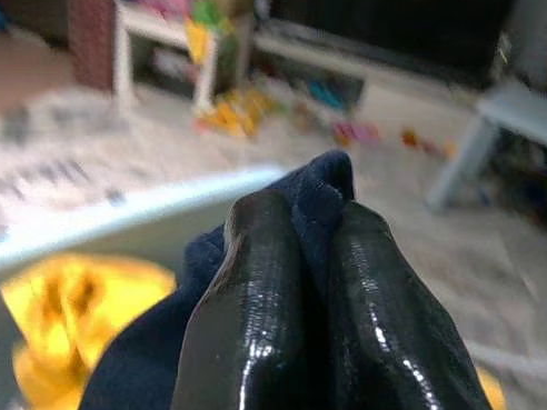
Is the gap between the camera and point column 149, row 287 smaller than 17 inches? Yes or no?
Yes.
Does point column 73, row 247 appear closer to the camera than point column 302, row 203 in this picture? Yes or no?
No.
How far away from the viewer does point column 57, row 349 sit?
Roughly 10.5 inches.
Can you tell me which is farther away, point column 59, row 232 or point column 347, row 261?
Point column 59, row 232.
Any idea how far point column 57, row 349 is from point column 73, row 247?
Roughly 3.1 inches.
the depth at point column 102, row 229?
Roughly 13.3 inches.
